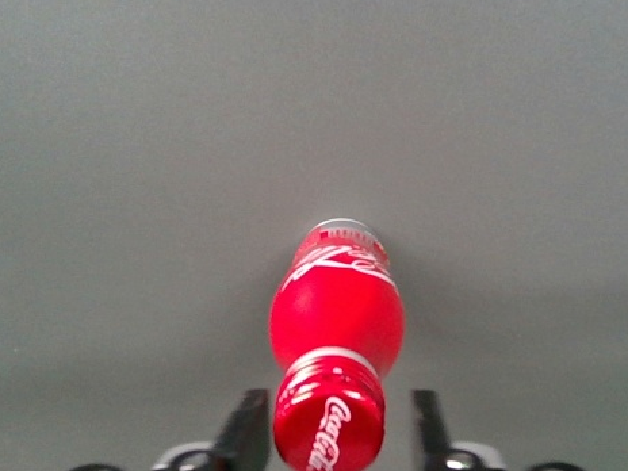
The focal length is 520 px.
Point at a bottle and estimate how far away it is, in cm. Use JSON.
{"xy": [337, 318], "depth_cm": 16.6}
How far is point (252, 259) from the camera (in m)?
0.303
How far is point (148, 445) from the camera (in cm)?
32.0
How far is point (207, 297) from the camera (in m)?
0.306
